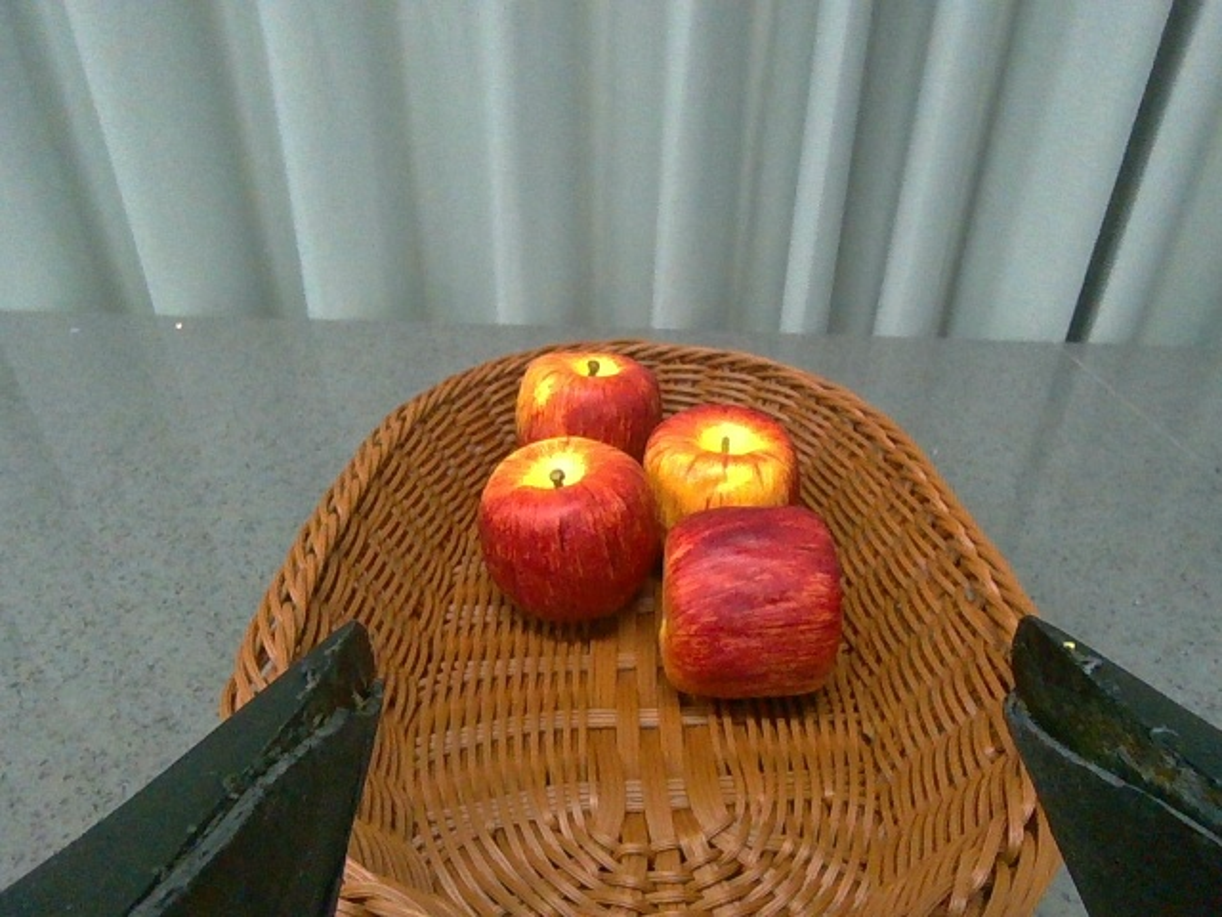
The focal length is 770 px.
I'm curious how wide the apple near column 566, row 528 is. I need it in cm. 6.6 cm.
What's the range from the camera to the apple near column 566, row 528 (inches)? 10.8 in.
